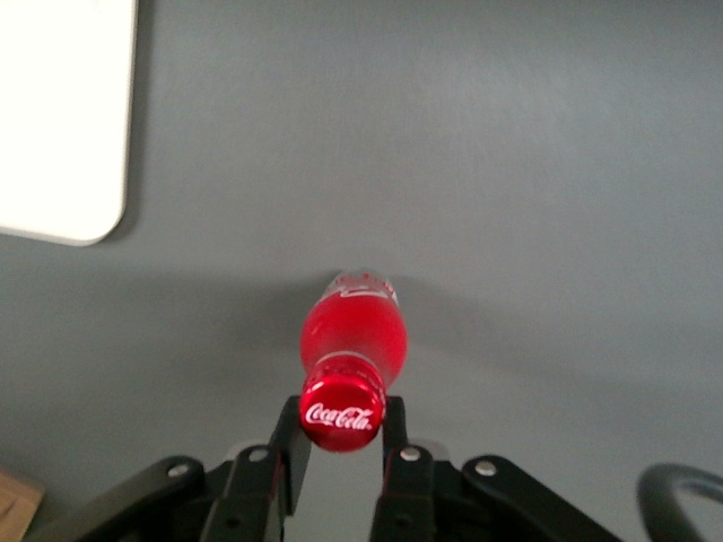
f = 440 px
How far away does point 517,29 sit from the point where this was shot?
About 31.8 centimeters.
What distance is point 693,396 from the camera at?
About 36.3 centimeters.
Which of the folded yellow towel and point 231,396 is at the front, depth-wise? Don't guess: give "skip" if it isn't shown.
skip
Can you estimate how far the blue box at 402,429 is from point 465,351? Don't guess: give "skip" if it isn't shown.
skip
